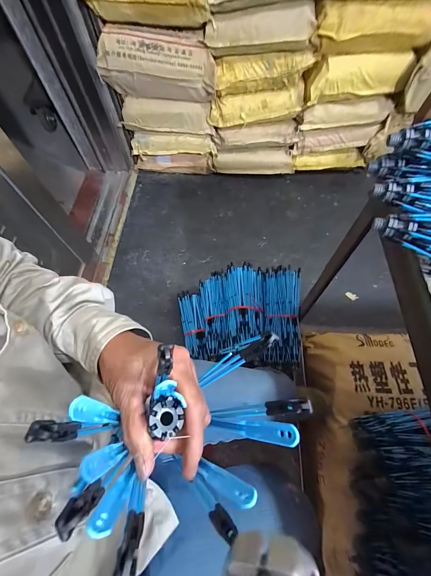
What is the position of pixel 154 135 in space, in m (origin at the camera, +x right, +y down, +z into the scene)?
(-0.288, -0.718, 1.218)

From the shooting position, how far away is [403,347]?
2.566 ft

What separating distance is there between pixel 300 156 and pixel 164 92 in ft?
2.273

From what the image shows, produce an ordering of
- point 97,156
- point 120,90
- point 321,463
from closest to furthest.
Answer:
point 321,463 < point 120,90 < point 97,156

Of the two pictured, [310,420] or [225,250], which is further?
[225,250]

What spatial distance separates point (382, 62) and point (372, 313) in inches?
37.26

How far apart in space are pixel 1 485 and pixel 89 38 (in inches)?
53.72

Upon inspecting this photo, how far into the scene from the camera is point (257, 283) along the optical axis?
2.696ft

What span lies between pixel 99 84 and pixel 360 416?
150.8 cm

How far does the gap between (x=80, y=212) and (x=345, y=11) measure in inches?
52.17

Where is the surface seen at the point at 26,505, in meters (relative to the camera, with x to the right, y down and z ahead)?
(-0.104, 0.119, 0.142)

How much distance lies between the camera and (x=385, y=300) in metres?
1.043

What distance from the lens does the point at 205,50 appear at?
1008 millimetres

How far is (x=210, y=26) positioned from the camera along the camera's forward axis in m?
0.938

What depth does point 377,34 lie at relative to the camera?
0.912 meters

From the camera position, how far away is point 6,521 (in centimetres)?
13.0

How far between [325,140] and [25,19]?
1.240m

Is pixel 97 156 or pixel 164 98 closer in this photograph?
pixel 164 98

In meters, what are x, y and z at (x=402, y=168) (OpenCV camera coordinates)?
(0.220, -0.141, 0.303)

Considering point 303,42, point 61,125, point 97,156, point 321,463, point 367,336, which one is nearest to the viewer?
point 321,463

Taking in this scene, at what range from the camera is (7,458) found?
5.71 inches

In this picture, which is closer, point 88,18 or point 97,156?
point 88,18

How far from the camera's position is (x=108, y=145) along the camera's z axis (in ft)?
4.247
